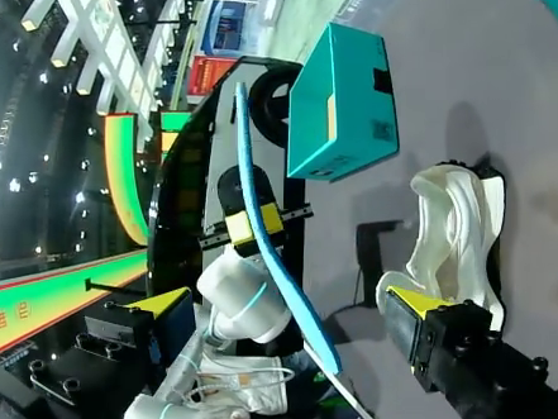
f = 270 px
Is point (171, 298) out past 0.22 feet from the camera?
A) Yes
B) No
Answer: A
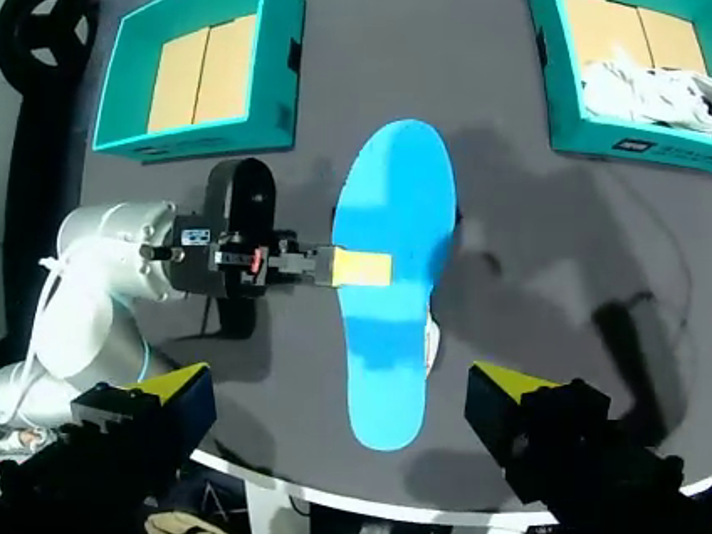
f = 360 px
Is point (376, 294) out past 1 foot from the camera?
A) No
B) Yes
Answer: A
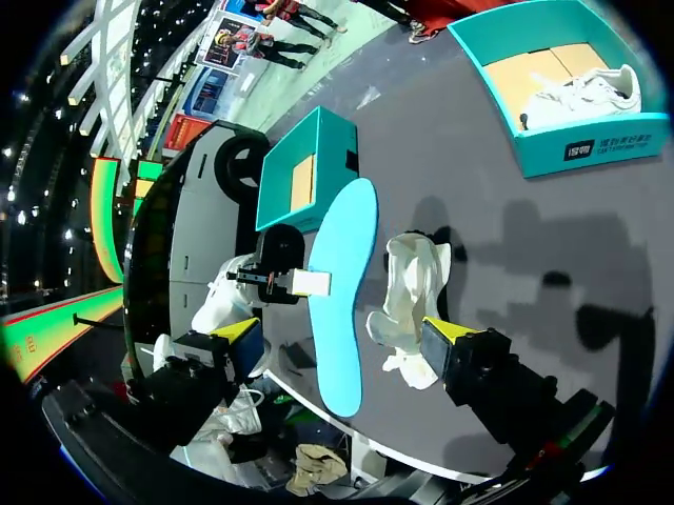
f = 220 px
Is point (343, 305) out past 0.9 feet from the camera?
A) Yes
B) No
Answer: B
